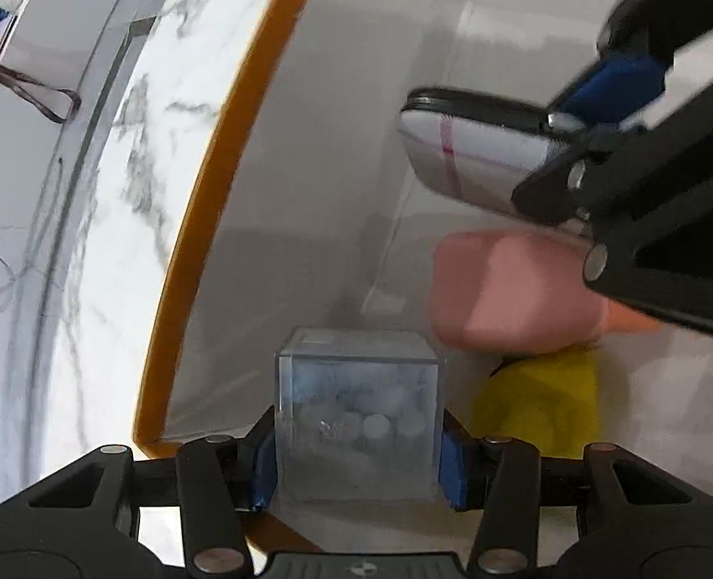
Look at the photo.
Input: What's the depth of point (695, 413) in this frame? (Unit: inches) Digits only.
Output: 5.5
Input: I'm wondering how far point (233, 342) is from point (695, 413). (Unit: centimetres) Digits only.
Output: 16.6
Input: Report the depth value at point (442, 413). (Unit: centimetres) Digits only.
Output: 12.5
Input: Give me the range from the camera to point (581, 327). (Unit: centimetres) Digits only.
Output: 13.4
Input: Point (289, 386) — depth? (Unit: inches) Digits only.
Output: 5.0
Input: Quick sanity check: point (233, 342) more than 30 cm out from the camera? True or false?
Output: false
